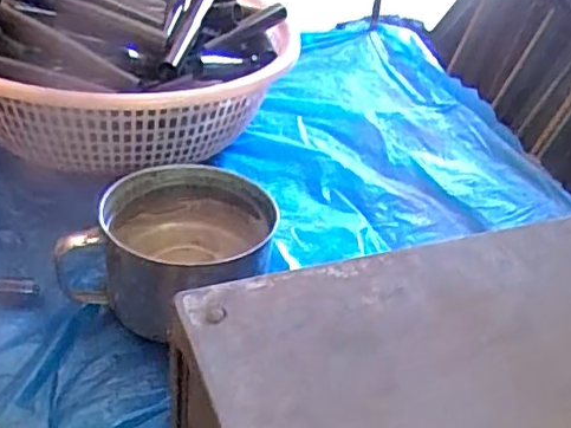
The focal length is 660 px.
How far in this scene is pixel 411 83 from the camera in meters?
0.974

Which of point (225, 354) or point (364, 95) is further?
point (364, 95)

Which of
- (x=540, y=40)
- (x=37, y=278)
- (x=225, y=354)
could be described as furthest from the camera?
(x=540, y=40)

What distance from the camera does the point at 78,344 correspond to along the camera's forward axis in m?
0.511

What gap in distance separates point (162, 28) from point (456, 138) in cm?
39.2

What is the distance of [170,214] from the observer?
1.888 ft

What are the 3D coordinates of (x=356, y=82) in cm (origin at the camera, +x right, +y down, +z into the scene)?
(9.9, -18.3, 93.0)

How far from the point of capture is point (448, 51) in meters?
1.556

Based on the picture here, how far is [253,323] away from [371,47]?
0.758m

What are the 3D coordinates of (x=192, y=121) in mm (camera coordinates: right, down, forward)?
(-91, -90, 643)

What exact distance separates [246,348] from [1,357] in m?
0.273

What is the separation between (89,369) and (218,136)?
0.299 metres

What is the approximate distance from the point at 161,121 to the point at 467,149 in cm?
39.5

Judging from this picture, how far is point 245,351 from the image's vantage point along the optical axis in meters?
0.320

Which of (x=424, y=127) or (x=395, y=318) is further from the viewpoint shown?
(x=424, y=127)

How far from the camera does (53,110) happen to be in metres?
0.602

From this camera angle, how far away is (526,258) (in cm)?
40.0

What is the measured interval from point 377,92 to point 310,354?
66.3 cm

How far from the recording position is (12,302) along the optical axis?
21.58 inches

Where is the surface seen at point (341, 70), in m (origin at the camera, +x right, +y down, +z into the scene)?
(0.080, -0.207, 0.966)

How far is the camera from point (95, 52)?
638mm

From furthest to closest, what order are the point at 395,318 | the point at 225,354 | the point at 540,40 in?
the point at 540,40
the point at 395,318
the point at 225,354

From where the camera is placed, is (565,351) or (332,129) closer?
(565,351)
